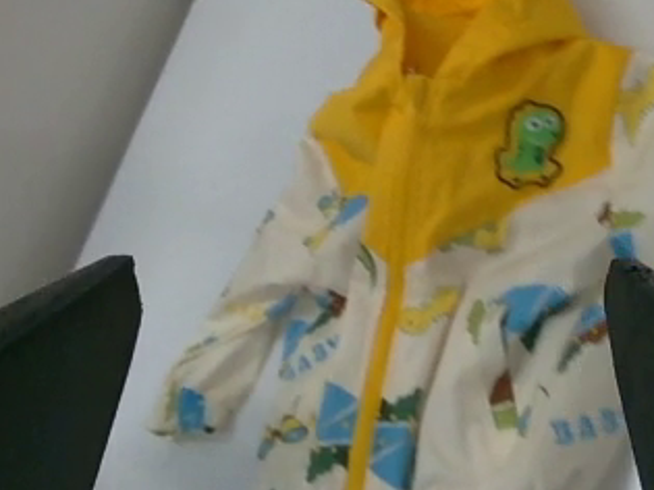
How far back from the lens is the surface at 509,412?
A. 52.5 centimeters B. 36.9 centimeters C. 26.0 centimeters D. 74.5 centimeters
A.

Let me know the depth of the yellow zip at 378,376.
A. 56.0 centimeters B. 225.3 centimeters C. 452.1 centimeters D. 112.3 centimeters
A.

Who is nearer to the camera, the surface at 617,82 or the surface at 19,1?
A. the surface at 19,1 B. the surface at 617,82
B.

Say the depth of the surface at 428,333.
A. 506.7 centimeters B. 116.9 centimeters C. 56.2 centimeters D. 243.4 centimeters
C.

